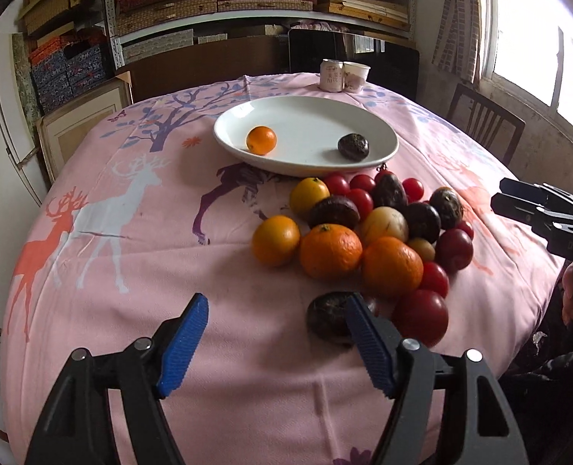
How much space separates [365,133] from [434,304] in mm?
296

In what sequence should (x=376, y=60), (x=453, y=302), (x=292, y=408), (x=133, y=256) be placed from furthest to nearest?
(x=376, y=60) > (x=133, y=256) > (x=453, y=302) > (x=292, y=408)

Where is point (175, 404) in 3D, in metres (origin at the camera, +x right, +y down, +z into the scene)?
(-0.068, 0.106, 0.105)

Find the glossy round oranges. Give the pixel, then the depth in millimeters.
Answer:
(330, 250), 154 millimeters

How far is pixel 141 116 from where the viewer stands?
1.494 ft

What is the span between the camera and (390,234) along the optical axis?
0.176m

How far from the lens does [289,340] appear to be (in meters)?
0.144

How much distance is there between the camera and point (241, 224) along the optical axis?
0.710 ft

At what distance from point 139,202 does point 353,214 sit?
9.06 inches

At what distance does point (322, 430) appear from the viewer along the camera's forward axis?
0.317 ft

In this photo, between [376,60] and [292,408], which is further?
[376,60]

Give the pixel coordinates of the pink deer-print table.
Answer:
(144, 292)

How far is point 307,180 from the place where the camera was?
0.206 m

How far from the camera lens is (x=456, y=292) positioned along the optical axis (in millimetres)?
161

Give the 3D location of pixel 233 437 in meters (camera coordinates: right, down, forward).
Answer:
(-0.028, 0.116, 0.094)

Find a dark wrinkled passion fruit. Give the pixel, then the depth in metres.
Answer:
(327,317), 0.134 metres

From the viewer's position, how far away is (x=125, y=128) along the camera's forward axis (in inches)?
16.18

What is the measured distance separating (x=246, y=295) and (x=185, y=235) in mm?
88

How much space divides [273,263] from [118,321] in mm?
132

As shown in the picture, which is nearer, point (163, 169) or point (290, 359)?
point (290, 359)

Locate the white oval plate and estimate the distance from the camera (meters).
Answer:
[303, 110], 0.387 meters
